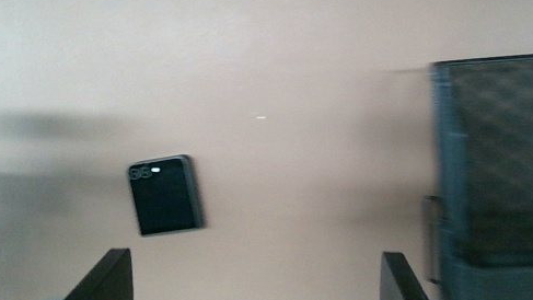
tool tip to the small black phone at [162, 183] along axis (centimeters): 30
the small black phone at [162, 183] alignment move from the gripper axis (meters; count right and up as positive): [-0.13, -0.06]
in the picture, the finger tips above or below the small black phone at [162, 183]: below
